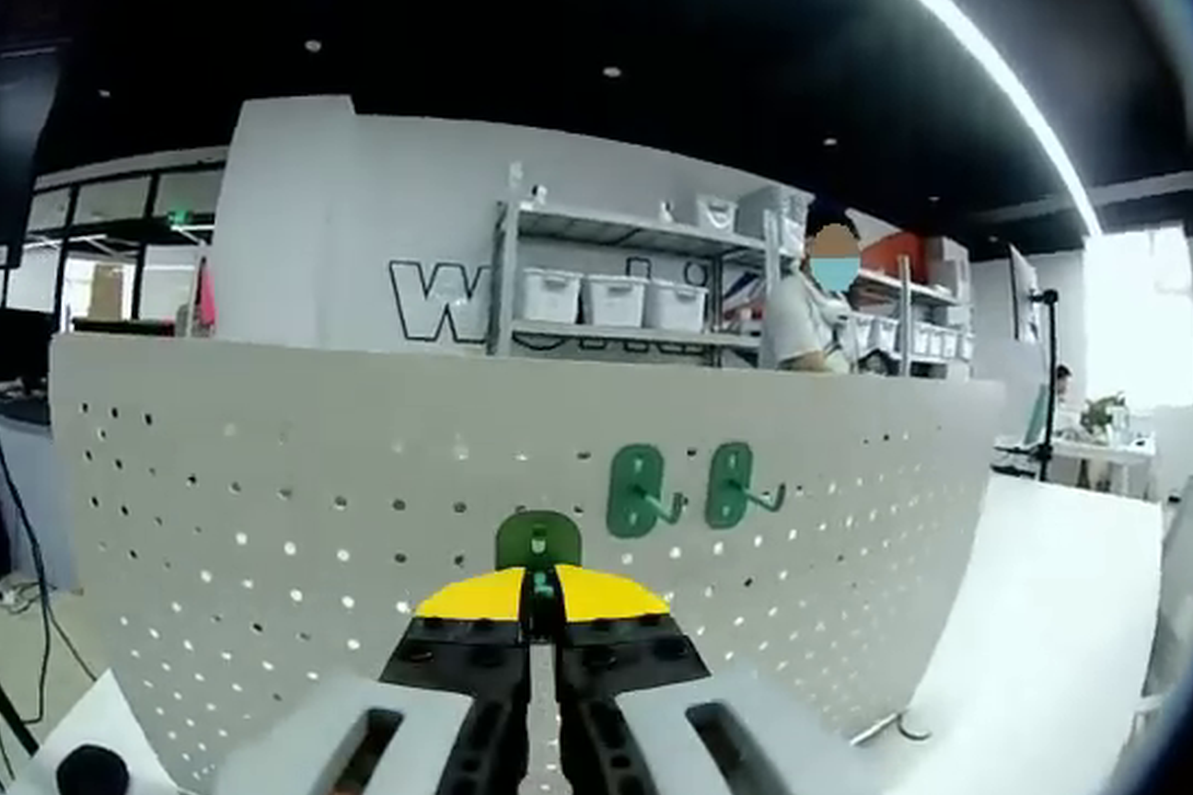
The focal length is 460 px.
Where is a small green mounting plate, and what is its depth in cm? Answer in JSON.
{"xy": [537, 539], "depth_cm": 12.5}
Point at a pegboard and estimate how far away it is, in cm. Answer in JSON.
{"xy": [274, 500], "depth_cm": 17.3}
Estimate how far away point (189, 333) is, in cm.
199.6
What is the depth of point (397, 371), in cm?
18.2
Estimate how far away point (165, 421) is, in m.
0.164
